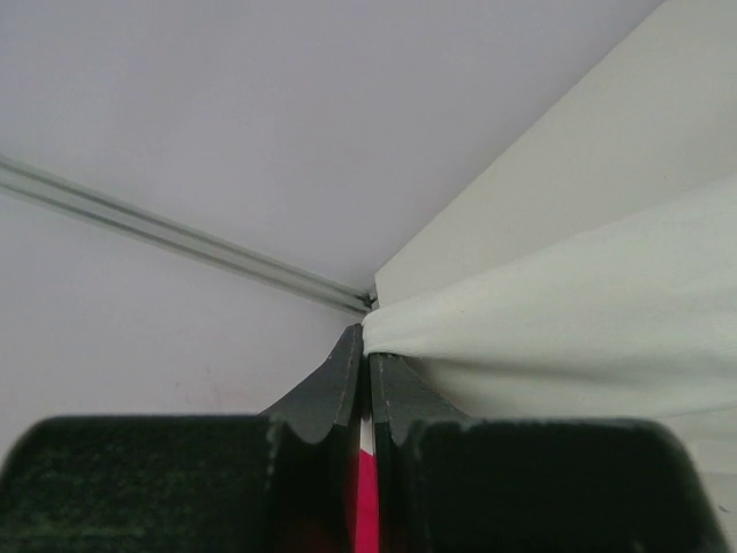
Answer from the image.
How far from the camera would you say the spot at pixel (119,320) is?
about 0.495 m
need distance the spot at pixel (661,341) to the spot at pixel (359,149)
about 0.469 m
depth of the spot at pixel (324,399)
about 0.086 m
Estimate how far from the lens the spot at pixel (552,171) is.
about 0.502 m
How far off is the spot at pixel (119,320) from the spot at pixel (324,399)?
about 0.490 m
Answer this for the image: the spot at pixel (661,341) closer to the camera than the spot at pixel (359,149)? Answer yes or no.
yes
